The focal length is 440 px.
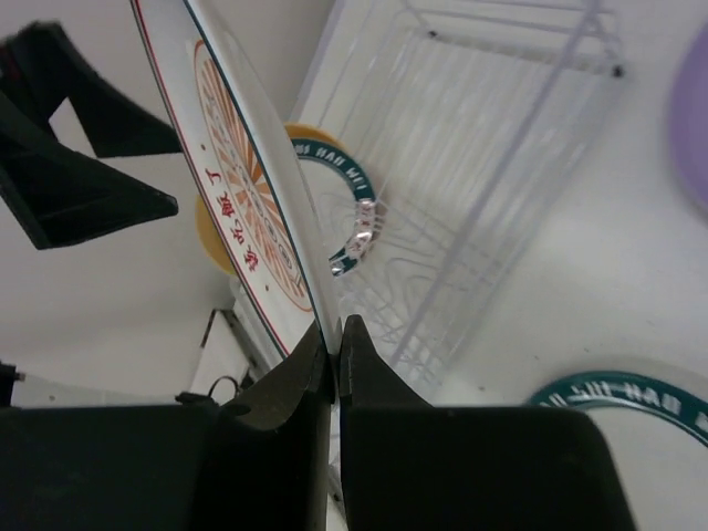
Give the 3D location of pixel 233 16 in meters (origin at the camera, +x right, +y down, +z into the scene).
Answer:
(-0.199, -0.410, 0.703)

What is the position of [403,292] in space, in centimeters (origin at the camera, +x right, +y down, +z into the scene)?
(5.2, 2.6, 48.2)

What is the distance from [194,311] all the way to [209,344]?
7.5 centimetres

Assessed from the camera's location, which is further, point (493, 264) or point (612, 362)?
point (493, 264)

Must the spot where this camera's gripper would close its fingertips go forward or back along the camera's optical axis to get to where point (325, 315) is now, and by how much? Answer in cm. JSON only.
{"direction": "back", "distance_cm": 3.0}

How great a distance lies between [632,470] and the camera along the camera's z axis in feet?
0.919

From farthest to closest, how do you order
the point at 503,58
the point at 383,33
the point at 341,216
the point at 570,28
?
the point at 383,33, the point at 341,216, the point at 503,58, the point at 570,28

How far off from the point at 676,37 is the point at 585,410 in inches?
10.70

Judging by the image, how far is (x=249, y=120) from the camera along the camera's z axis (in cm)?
10.5

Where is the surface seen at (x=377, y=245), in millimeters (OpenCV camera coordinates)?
(26, -28, 527)

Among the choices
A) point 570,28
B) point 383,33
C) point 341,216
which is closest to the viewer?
point 570,28

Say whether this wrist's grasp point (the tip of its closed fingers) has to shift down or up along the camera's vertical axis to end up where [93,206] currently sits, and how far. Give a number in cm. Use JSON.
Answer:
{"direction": "up", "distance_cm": 5.9}

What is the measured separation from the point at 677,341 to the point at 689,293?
3.1 centimetres

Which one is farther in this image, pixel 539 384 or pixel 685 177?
pixel 539 384

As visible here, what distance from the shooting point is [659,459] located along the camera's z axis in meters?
0.269

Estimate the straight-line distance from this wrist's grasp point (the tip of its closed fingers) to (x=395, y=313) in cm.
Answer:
33.9

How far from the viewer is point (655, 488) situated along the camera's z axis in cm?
26.9

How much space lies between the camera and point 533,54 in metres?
0.396

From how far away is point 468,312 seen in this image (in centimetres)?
41.0

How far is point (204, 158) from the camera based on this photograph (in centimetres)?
19.1

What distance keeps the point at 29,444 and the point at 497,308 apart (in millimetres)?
386

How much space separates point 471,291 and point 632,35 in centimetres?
23.8

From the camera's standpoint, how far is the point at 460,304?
1.372ft

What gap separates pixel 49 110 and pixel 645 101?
43.1cm

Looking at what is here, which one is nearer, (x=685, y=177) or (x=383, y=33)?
(x=685, y=177)

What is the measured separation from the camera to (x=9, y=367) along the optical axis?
455 millimetres

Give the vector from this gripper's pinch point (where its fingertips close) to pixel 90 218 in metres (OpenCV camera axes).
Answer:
(-0.166, -0.052, 0.130)
